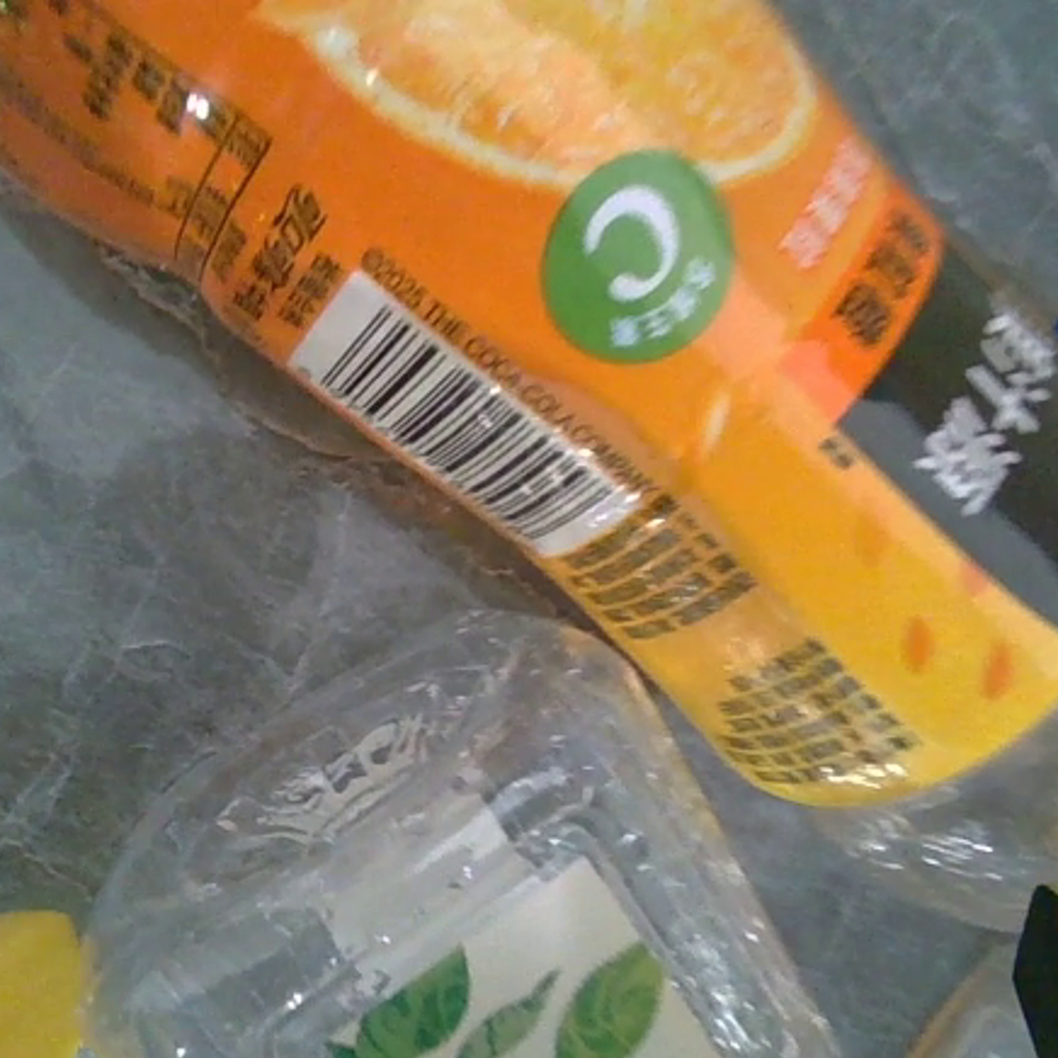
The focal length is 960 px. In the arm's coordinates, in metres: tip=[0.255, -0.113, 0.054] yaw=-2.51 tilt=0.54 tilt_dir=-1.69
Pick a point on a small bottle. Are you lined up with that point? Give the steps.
Small bottle: at (440, 923)
Where the gripper would land: (546, 937)
Gap right in the picture ≈ -0.014 m
Gap up in the picture ≈ 0.008 m
Picture right, in the arm's axes = (cos(yaw), sin(yaw)) = (cos(-2.51), sin(-2.51)) = (-0.807, -0.590)
Picture up, in the arm's axes = (-sin(yaw), cos(yaw)) = (0.590, -0.807)
Move = gap right × picture right + gap up × picture up = -0.014 × (-0.807, -0.590) + 0.008 × (0.590, -0.807) = (0.016, 0.002) m
Target = tip + move = (0.255, -0.113) + (0.016, 0.002) = (0.271, -0.111) m
Distance to move = √(0.016² + 0.002²) = 0.016 m
Lined up (within 0.02 m)? 0.016 < 0.02, so yes
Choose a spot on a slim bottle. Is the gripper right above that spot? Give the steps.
Slim bottle: at (598, 260)
Where the gripper would land: (546, 937)
Gap right in the picture ≈ 0.000 m
Gap up in the picture ≈ 0.062 m
Picture right, in the arm's axes = (cos(yaw), sin(yaw)) = (cos(-2.51), sin(-2.51)) = (-0.807, -0.590)
Picture up, in the arm's axes = (-sin(yaw), cos(yaw)) = (0.590, -0.807)
Move = gap right × picture right + gap up × picture up = 0.000 × (-0.807, -0.590) + 0.062 × (0.590, -0.807) = (0.037, -0.050) m
Target = tip + move = (0.255, -0.113) + (0.037, -0.050) = (0.292, -0.163) m
Distance to move = √(0.037² + (-0.050)²) = 0.062 m
Lined up (within 0.02 m)? 0.062 ≥ 0.02, so no
